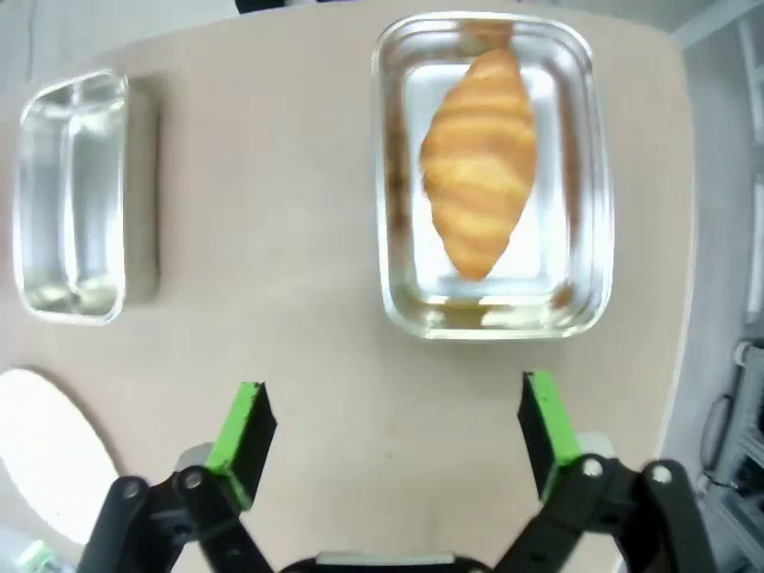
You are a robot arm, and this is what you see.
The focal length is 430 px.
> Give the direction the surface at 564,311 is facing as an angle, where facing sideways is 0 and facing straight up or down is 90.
5 deg
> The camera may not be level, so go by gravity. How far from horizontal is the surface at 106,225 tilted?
1 deg
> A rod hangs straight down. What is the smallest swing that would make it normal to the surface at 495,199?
21 deg
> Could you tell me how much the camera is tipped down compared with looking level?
79 deg
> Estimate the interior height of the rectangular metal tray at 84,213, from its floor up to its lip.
5.2 cm
